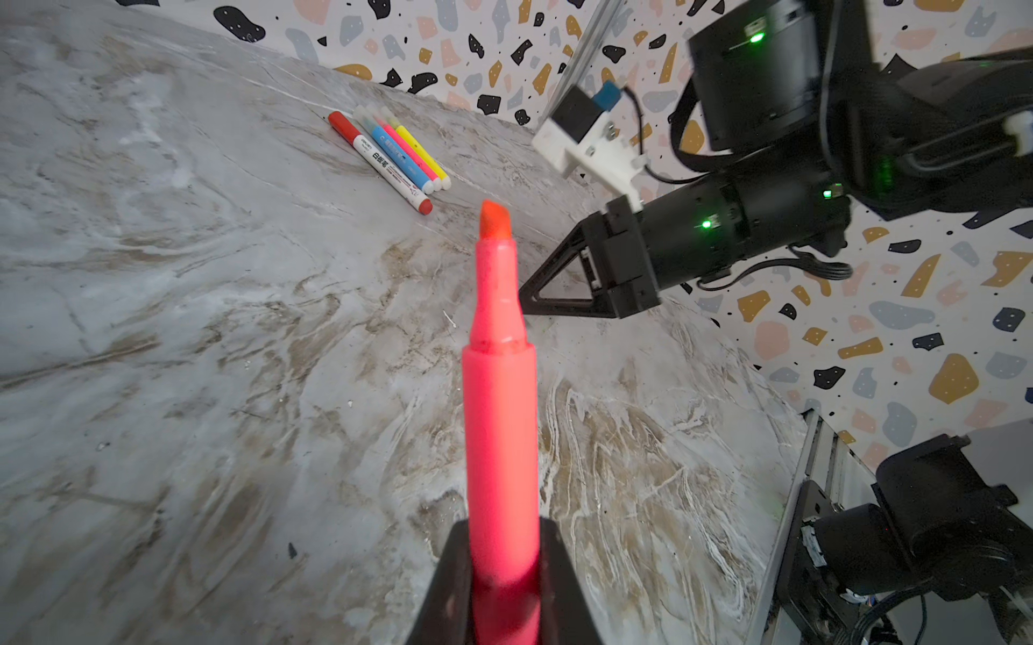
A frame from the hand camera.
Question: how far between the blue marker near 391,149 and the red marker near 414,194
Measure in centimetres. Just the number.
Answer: 8.0

